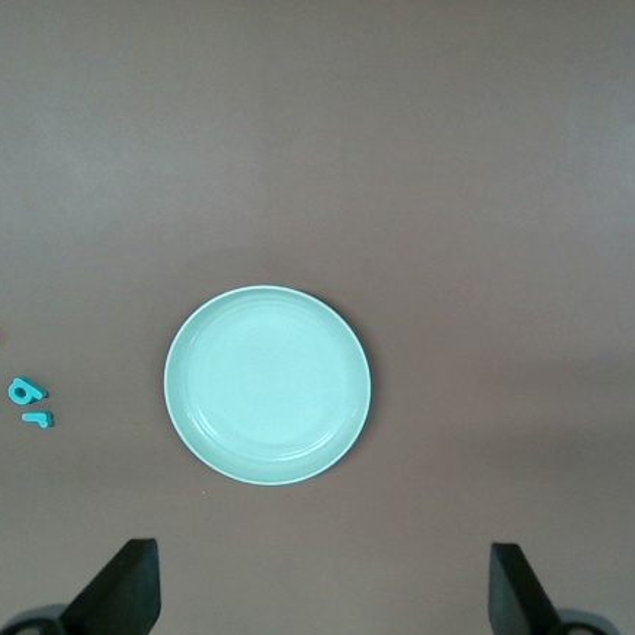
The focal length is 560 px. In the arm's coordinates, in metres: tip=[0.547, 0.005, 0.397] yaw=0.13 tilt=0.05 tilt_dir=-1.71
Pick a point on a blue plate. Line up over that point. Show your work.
Blue plate: at (268, 371)
Where the gripper would land: (356, 348)
Error right in the picture: about -0.089 m
Error up in the picture: about -0.026 m
Picture right, in the arm's axes = (cos(yaw), sin(yaw)) = (cos(0.13), sin(0.13)) = (0.992, 0.130)
Picture up, in the arm's axes = (-sin(yaw), cos(yaw)) = (-0.130, 0.992)
Move = error right * picture right + error up * picture up = -0.089 * (0.992, 0.130) + (-0.026) * (-0.130, 0.992) = (-0.085, -0.037) m
Goal = tip + move = (0.547, 0.005) + (-0.085, -0.037) = (0.462, -0.032) m
Length of the move = sqrt((-0.085)^2 + (-0.037)^2) = 0.093 m
Already lined up (within 0.02 m)? 0.093 >= 0.02, so no
